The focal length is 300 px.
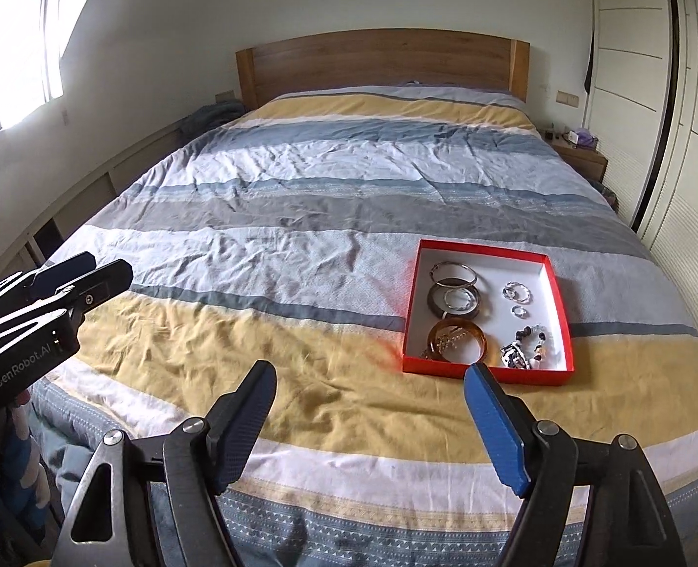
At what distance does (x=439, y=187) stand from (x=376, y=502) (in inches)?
24.83

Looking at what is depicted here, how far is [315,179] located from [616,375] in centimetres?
74.9

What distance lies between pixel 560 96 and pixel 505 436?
7.202 feet

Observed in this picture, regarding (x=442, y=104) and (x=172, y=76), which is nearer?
(x=442, y=104)

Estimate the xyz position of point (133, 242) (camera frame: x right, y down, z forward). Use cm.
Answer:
(-53.7, -10.1, 60.6)

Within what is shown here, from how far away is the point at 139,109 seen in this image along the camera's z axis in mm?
1310

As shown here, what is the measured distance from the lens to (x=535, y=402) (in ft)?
0.872

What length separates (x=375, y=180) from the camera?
70.7 cm

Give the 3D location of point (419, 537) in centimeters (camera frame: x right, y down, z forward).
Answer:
(5.5, 21.8, 18.5)

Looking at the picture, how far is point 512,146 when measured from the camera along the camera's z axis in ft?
2.991

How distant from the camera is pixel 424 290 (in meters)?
0.413

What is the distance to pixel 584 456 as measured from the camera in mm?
55

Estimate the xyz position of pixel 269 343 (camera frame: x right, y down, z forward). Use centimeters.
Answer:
(-10.2, 7.6, 37.2)

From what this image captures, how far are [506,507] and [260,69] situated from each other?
2263 mm

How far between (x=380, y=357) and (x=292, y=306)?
5.81 inches

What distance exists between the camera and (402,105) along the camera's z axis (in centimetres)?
126.7

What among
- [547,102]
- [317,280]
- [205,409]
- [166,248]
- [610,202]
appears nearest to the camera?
[205,409]

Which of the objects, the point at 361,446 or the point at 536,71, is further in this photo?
the point at 536,71

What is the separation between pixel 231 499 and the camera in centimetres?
22.2

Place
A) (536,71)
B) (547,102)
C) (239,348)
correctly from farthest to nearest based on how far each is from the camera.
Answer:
(547,102), (536,71), (239,348)

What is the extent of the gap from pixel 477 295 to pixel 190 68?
2416 mm

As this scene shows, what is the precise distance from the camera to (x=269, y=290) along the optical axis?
17.51 inches

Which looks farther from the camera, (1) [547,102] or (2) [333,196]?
(1) [547,102]
